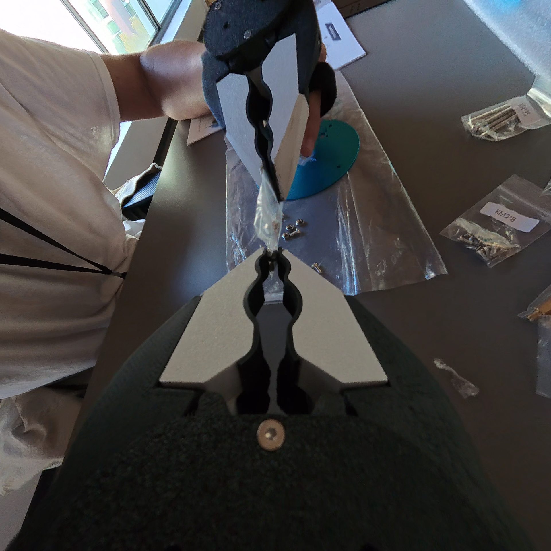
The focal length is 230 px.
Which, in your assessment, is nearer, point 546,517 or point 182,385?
point 182,385

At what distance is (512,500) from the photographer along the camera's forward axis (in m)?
0.105

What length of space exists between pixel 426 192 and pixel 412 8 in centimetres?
31.6

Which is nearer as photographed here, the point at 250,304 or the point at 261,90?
the point at 250,304

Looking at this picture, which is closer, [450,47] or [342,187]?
[342,187]

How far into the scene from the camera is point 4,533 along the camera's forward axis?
911 millimetres

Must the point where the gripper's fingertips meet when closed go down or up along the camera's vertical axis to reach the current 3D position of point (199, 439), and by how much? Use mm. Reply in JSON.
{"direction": "down", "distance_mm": 50}

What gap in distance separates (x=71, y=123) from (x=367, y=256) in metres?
0.459

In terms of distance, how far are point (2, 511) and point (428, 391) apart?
1.666m

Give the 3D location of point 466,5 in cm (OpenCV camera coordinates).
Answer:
(22.0, -31.2, 26.7)

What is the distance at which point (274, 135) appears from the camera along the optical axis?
15.0 centimetres

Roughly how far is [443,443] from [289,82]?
0.617 ft

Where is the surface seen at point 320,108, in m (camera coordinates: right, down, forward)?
(0.035, -0.129, 0.178)

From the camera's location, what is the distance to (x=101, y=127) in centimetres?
37.1

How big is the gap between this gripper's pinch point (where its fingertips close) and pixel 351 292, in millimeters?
69

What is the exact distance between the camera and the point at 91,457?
0.162 feet

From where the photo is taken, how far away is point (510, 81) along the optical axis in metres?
0.201

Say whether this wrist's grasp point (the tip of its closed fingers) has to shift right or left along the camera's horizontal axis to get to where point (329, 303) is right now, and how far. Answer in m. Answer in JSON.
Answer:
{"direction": "right", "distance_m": 0.022}

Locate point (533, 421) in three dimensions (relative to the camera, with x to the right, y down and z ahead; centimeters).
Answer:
(12.6, 7.1, 11.3)

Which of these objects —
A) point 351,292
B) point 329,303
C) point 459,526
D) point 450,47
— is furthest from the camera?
point 450,47

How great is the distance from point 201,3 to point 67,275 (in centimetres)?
510.3

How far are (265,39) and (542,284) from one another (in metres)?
0.233

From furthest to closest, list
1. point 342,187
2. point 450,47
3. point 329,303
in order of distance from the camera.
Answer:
point 450,47, point 342,187, point 329,303

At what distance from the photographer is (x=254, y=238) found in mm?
237

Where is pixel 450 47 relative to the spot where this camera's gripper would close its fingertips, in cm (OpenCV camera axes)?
(18.9, -22.9, 9.5)

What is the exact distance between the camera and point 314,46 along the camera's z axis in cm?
14.1

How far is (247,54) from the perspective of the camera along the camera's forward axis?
6.52 inches
